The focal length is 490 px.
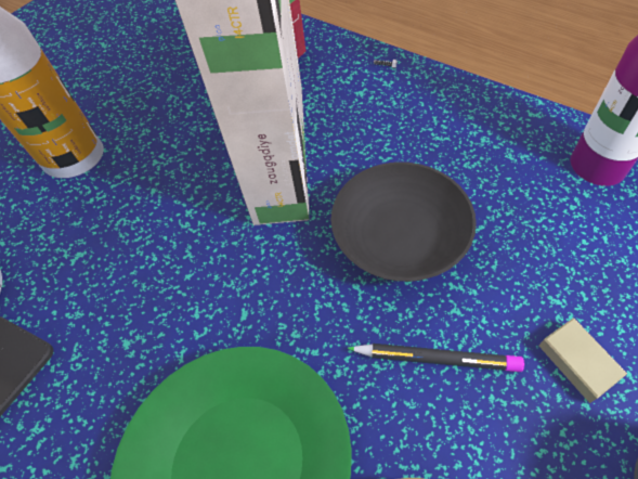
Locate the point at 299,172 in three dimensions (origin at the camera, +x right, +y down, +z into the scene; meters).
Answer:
(-0.016, -0.058, 0.430)

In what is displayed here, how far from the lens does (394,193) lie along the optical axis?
0.490 metres

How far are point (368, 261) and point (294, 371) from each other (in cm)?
11.9

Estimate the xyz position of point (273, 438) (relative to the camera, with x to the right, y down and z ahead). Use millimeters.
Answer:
(-34, 152, 380)

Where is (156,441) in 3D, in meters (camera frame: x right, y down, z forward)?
(-0.120, 0.151, 0.381)

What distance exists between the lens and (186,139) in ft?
1.854

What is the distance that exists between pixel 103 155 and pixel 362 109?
11.48 inches

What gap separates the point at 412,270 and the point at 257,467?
0.205 m

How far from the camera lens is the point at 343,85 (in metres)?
0.596

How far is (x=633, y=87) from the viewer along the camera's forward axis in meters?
0.391

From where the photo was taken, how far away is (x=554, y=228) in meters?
0.462

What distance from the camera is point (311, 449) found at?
370 mm

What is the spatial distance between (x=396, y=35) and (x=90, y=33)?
1.225 m

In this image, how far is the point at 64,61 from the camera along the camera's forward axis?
0.655 meters

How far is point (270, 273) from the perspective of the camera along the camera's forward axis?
1.518 ft

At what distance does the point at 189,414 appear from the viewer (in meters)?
0.393
